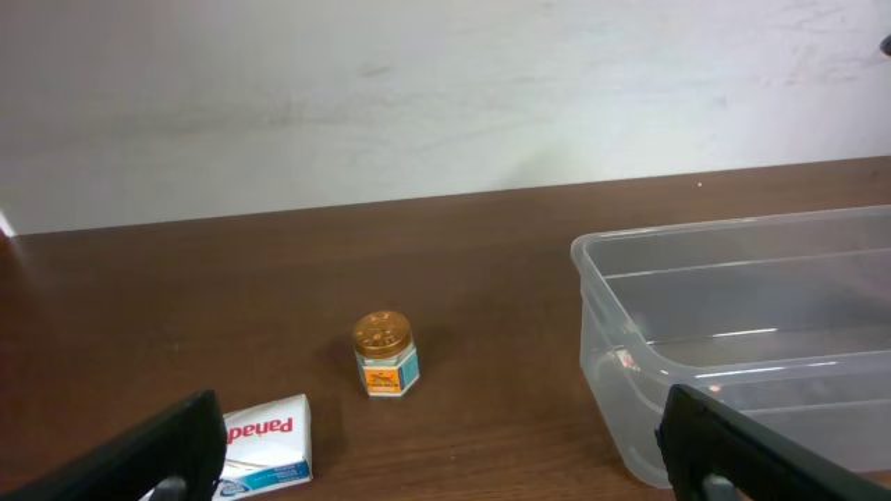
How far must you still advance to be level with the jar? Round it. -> 17cm
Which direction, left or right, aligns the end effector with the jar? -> Left
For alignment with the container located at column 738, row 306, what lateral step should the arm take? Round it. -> 21cm right
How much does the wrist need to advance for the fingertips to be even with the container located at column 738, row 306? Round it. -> 20cm
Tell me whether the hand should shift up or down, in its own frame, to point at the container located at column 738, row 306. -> Down
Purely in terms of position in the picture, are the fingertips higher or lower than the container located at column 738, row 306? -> Lower
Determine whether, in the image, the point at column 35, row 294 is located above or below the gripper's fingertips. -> Above
